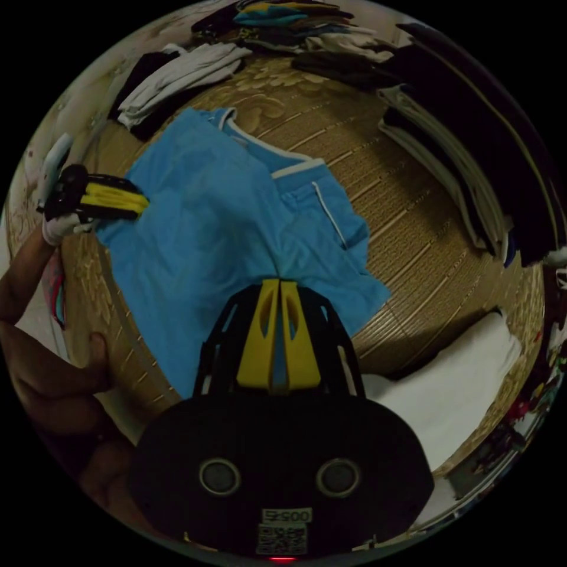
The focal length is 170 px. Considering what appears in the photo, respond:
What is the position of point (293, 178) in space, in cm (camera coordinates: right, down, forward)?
(1.4, -15.3, 20.1)

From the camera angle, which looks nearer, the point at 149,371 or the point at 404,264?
the point at 404,264

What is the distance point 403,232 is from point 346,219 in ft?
0.308

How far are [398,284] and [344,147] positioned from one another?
0.238m

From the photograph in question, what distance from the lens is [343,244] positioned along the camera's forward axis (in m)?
0.206

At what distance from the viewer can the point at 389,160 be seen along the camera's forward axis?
19.5 centimetres

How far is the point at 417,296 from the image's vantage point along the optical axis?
8.00 inches

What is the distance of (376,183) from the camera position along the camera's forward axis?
0.667 ft

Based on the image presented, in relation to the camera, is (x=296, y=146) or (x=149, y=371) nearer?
(x=296, y=146)

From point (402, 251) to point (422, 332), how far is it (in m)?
0.131

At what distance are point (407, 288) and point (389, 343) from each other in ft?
0.282

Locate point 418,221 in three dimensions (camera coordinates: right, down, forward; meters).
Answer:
(0.212, -0.106, 0.197)

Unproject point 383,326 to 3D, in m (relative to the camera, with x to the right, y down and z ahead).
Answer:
(0.146, 0.054, 0.214)

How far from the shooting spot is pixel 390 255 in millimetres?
208

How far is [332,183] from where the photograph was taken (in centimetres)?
19.9

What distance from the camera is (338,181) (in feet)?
0.699

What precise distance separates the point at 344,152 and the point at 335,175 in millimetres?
55

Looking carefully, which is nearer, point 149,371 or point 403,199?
point 403,199

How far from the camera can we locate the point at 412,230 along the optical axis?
200 millimetres

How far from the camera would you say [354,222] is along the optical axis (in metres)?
0.205

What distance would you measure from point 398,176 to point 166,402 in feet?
2.255
